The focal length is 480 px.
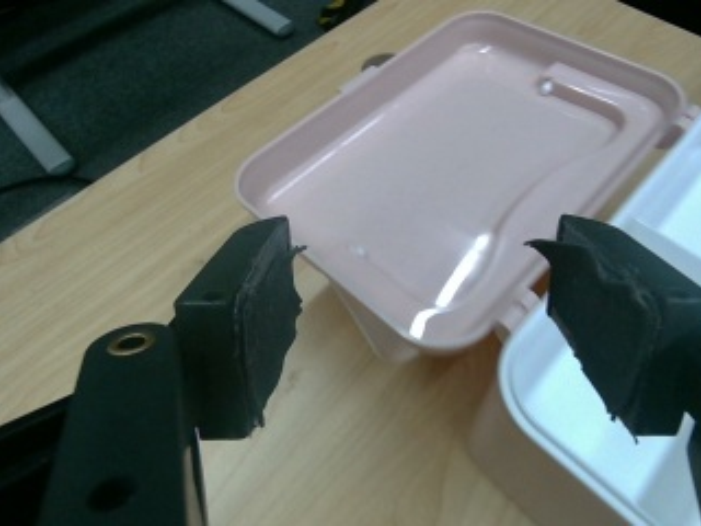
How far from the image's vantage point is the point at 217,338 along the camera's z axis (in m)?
0.08

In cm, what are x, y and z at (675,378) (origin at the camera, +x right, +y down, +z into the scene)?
(5.2, 1.8, 7.1)

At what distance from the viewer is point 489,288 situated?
21.0 centimetres

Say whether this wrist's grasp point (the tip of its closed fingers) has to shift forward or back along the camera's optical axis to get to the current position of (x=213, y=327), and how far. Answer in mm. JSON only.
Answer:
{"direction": "back", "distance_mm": 36}

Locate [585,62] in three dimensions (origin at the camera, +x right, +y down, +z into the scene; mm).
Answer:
(139, -118, 267)

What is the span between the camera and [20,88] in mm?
1495

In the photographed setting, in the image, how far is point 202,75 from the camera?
1.48m

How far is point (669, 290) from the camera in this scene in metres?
0.07

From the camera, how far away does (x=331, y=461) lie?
28.0 cm

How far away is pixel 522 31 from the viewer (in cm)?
28.8

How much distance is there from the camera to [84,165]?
4.326ft

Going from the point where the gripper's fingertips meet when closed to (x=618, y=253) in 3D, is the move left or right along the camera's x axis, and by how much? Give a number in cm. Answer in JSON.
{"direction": "right", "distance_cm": 3.0}

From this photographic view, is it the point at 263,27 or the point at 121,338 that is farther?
the point at 263,27

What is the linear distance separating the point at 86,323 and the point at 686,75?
0.56m

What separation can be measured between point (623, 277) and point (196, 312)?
0.230 ft

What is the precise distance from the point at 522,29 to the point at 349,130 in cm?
12.8

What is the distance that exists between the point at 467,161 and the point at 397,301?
98 mm

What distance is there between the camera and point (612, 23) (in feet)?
1.55

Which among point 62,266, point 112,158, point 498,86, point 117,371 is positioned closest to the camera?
point 117,371

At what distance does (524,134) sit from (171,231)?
0.866ft

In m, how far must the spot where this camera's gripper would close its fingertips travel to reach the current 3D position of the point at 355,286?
0.11

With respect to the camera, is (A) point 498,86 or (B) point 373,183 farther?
(A) point 498,86

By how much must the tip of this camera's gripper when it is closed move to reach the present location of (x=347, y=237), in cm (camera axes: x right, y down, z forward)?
(-2.1, -1.9, 13.2)

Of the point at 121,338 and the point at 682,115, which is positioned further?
the point at 682,115

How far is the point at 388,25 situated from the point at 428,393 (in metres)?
0.38

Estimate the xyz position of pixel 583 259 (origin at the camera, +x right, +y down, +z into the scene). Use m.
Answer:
(0.045, -0.001, 0.088)

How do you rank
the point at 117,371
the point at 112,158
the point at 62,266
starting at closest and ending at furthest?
1. the point at 117,371
2. the point at 62,266
3. the point at 112,158
